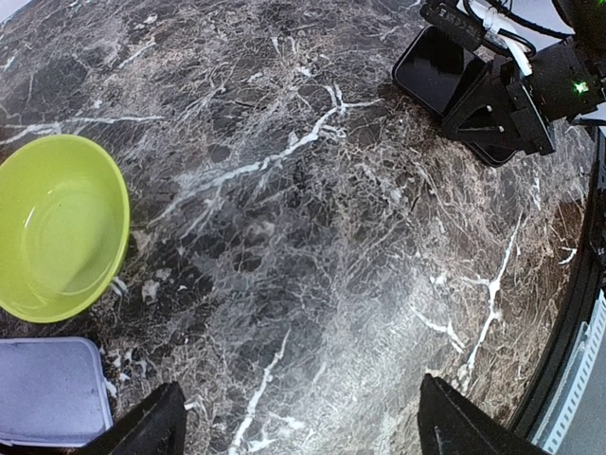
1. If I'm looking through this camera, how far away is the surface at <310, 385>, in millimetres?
Depth: 209 millimetres.
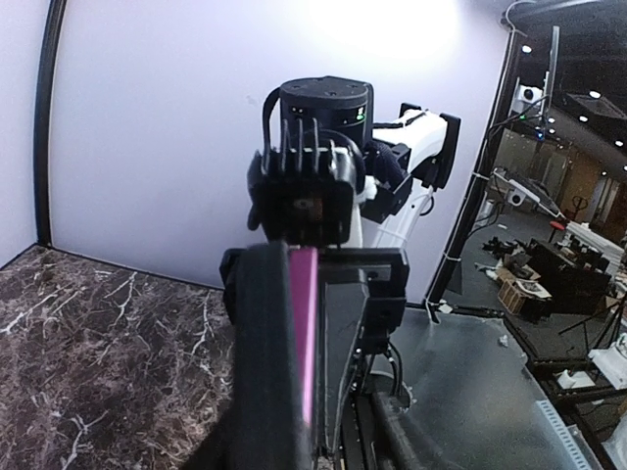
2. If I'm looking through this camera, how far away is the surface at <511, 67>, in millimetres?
Depth: 567 millimetres.
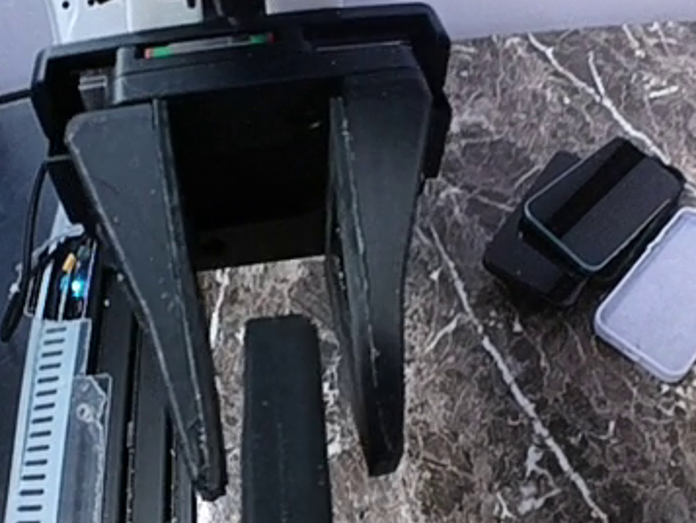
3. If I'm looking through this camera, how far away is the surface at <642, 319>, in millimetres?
Depth: 430 millimetres.
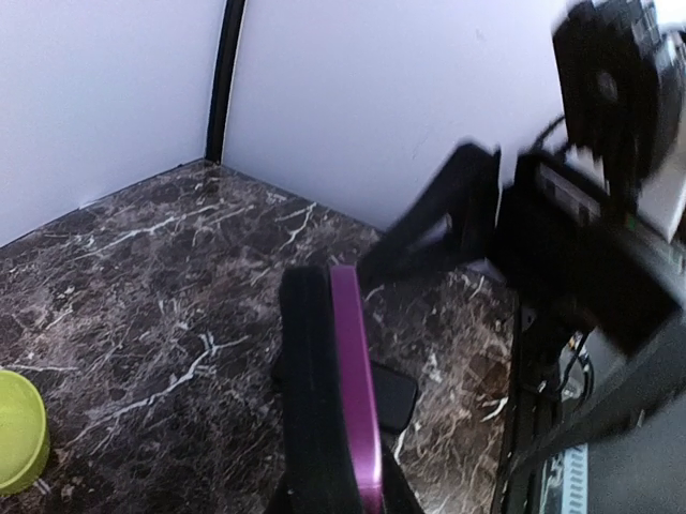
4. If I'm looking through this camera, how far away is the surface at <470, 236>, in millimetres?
Depth: 169 millimetres.
